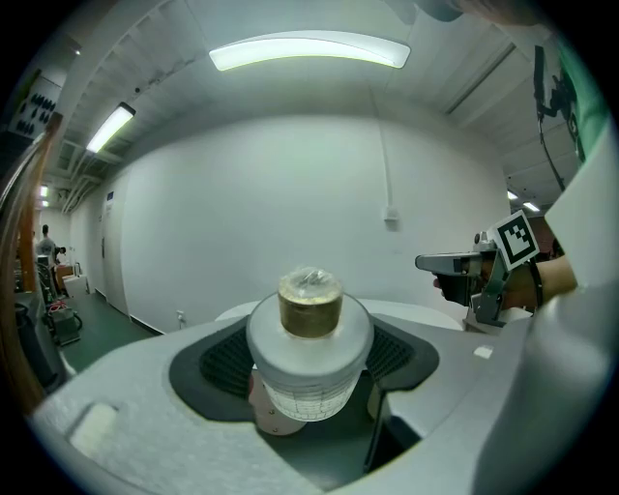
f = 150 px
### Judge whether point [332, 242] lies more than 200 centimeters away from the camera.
nope

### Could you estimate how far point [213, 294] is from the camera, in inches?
approx. 39.4 inches

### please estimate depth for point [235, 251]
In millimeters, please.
approx. 993 millimeters

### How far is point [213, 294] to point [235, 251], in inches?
approx. 16.1 inches

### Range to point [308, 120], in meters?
approx. 0.972 meters

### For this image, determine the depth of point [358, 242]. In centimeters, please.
approx. 96.5 centimeters

